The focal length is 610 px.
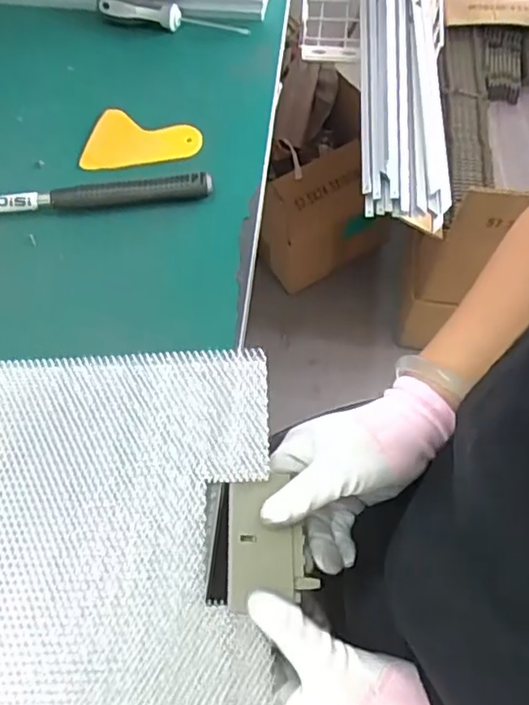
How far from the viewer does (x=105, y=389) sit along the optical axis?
1.384ft

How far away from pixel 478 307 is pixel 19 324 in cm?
38.0

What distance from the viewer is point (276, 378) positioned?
1.216 metres

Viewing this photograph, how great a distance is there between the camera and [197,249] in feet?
1.722

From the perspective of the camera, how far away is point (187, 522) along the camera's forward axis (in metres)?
0.390

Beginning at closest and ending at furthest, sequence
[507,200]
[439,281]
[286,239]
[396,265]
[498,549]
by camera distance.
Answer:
[498,549] < [507,200] < [439,281] < [286,239] < [396,265]

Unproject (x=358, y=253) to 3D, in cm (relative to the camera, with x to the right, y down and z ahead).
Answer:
(20.1, -21.4, 131.5)

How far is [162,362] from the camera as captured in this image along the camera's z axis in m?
0.425

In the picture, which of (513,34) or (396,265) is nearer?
(513,34)

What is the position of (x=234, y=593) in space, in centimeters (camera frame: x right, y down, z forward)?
(-1.9, 14.9, 37.5)

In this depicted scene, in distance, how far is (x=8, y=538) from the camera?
38.7 cm

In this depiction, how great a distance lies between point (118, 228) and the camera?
0.506 meters

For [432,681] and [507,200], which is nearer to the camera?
[432,681]

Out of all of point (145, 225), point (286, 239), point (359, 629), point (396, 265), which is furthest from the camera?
point (396, 265)

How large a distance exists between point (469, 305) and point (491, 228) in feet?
1.610

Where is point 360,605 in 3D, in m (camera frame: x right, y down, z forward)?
(0.069, 0.184, 0.445)

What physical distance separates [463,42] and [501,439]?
100.1cm

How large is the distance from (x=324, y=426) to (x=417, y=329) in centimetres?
75.4

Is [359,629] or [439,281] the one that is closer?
[359,629]

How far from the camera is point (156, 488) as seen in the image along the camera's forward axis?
1.309ft

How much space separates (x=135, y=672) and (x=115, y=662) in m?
0.013

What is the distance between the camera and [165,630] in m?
0.365

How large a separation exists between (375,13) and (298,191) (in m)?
0.343
